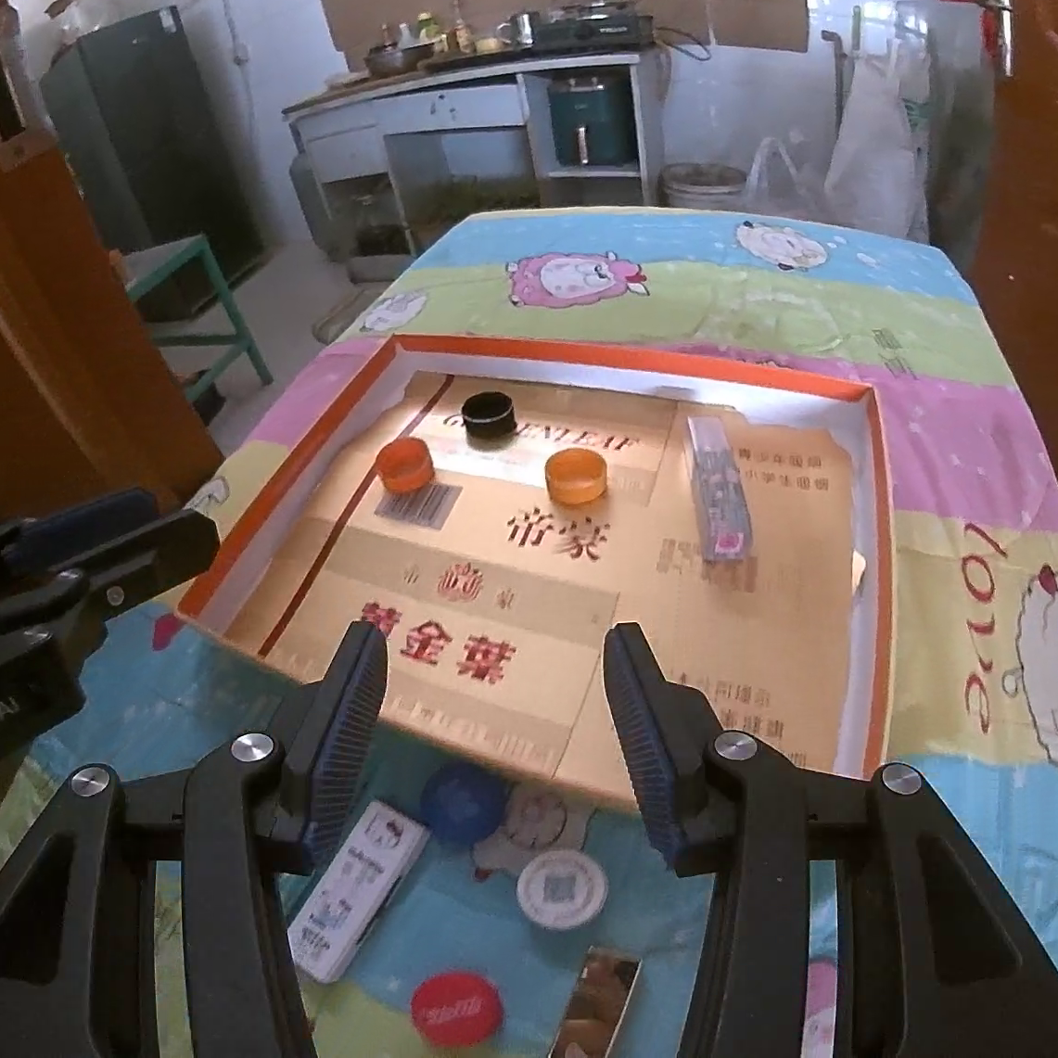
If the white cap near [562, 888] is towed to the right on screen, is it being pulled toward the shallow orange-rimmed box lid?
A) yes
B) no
A)
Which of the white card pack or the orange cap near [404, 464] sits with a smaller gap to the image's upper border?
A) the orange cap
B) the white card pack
A)
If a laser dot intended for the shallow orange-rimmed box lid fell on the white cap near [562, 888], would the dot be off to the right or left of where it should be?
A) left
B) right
A)
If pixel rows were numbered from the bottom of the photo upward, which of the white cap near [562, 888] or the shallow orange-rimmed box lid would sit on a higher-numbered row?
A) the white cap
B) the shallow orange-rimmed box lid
B)
